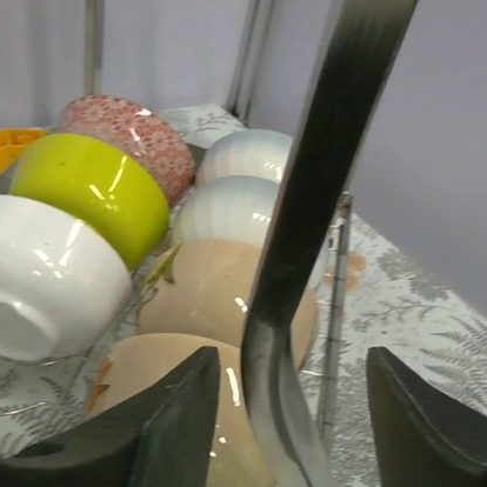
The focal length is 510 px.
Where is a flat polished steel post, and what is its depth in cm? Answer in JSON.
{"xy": [320, 177], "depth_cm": 7.5}
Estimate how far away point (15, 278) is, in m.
0.263
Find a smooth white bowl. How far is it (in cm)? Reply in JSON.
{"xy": [29, 277], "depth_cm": 26.5}
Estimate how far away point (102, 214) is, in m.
0.321
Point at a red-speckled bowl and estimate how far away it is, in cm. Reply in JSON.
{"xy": [131, 131], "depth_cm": 36.9}
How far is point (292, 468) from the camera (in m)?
0.130
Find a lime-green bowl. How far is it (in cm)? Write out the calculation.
Pixel: (89, 189)
Endpoints: (27, 147), (164, 235)
Span in pixels = √((164 - 27)² + (235 - 147)²) = 163 px
Real span ≈ 10.5 cm
Depth = focal length × real span / span in pixels = 510 × 10.5 / 163 = 32.9 cm
